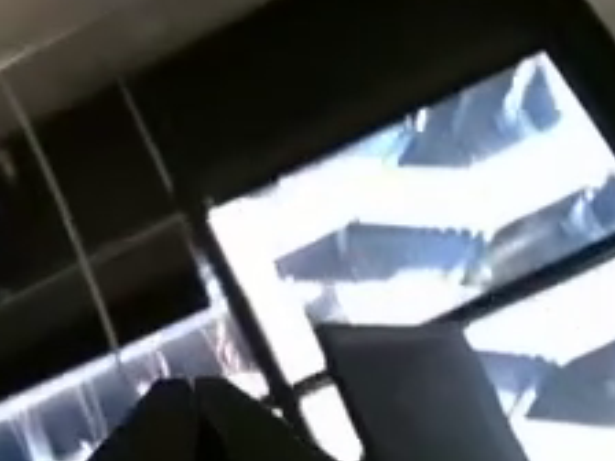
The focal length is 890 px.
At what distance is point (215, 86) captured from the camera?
10.359ft

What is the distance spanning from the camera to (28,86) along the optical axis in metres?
2.773

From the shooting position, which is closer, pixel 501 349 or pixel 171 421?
pixel 171 421

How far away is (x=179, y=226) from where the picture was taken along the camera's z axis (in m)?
3.028

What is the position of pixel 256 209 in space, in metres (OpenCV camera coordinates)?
(-0.192, -0.072, 3.192)

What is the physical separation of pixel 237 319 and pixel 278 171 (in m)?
0.537

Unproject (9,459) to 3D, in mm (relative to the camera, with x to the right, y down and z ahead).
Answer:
(-1019, 792, 2906)

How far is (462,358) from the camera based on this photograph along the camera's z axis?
1.471 m

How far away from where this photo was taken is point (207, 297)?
3039 millimetres

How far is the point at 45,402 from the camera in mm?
2940

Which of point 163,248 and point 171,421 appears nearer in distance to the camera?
point 171,421

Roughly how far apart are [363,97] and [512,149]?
53.9 cm

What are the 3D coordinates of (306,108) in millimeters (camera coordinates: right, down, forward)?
(-21, -422, 3176)

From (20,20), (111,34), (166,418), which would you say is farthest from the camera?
(111,34)

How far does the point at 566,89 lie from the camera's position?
3.310 m

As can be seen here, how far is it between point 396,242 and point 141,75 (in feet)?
3.494

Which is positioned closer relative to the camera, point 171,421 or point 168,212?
point 171,421

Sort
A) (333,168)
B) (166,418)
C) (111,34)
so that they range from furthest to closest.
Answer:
(333,168)
(111,34)
(166,418)

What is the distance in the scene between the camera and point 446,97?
10.729 feet

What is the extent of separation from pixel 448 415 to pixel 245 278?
1.928 metres

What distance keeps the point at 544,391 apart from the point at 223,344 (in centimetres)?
112.4

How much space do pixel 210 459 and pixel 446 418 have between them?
1208 mm

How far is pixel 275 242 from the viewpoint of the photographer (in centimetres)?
318.9
